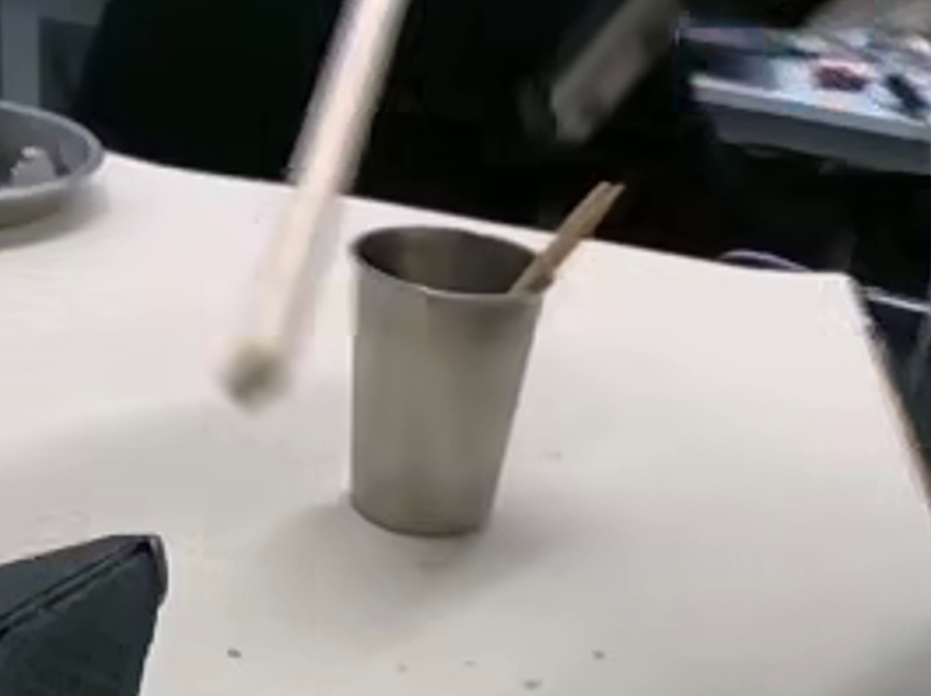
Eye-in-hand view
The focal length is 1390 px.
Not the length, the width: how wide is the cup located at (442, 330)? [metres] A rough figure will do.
Roughly 0.05 m.
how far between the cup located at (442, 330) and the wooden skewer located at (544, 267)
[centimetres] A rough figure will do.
~4 cm
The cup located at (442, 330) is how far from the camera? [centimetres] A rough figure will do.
Roughly 41 cm.
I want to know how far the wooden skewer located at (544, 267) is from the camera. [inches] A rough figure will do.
Roughly 17 in.
